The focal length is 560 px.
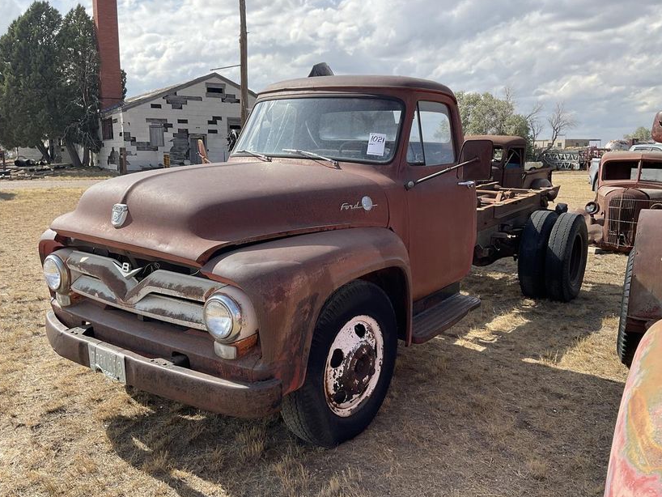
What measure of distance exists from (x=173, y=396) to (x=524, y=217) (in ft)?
19.0

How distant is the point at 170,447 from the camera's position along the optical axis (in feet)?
10.4

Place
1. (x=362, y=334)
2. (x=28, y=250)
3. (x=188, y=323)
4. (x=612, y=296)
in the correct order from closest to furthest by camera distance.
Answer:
(x=188, y=323) → (x=362, y=334) → (x=612, y=296) → (x=28, y=250)

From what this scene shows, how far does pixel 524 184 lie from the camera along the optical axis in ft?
38.9

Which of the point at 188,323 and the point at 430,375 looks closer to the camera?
the point at 188,323

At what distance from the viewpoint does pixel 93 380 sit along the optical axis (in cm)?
403

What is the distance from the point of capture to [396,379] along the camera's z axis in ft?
13.5

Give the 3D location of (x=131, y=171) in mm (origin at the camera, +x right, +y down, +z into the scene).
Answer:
(-9655, -3739, 27153)

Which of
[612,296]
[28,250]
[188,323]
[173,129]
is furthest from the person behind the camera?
[173,129]

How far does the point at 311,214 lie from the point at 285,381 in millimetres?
972

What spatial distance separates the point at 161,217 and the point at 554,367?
129 inches

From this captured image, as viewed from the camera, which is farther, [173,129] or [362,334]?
[173,129]

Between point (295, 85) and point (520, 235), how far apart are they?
11.6 ft

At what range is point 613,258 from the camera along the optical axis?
341 inches

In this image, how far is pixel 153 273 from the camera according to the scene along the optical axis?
2785 mm

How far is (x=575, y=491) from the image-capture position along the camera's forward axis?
282 cm

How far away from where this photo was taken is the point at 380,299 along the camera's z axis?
10.5 feet

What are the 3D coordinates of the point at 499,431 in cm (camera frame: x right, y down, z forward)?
(102, 111, 338)

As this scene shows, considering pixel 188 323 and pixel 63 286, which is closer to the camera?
pixel 188 323

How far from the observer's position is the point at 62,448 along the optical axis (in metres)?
3.18

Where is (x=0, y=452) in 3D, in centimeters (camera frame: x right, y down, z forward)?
(-186, 114, 312)

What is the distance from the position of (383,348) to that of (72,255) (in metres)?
1.89

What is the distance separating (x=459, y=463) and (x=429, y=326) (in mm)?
981
